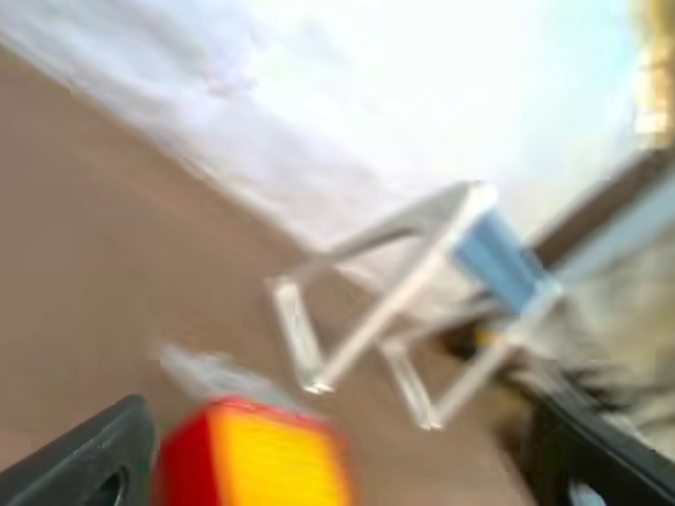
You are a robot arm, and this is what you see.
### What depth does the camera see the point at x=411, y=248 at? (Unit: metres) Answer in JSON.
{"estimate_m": 0.943}

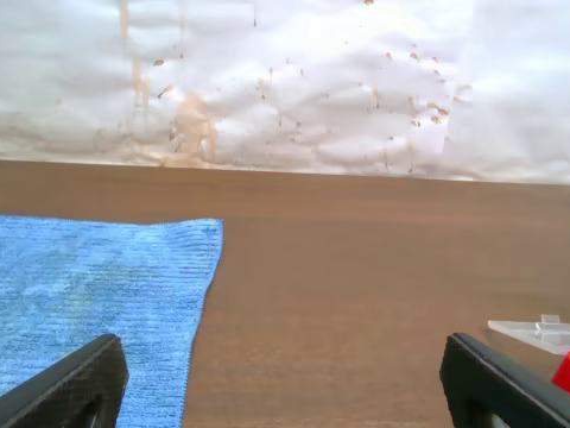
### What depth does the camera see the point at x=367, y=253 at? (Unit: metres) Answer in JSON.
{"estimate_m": 0.436}

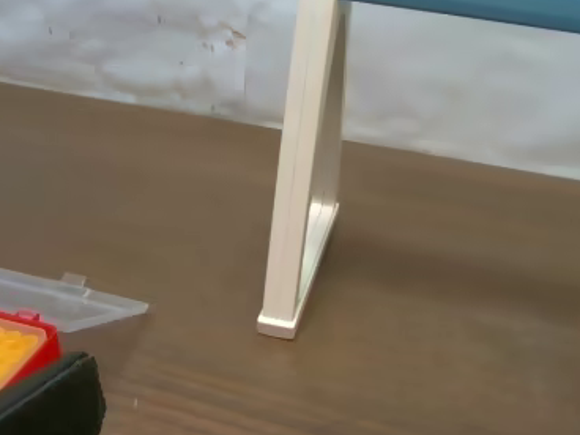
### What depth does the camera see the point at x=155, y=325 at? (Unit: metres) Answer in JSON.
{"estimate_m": 0.354}

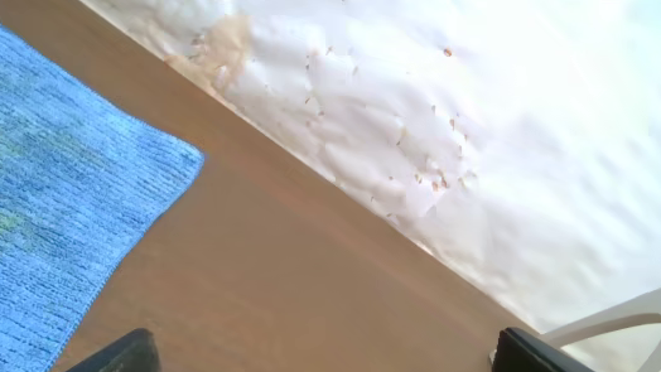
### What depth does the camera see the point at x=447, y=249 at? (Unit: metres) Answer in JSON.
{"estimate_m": 0.689}

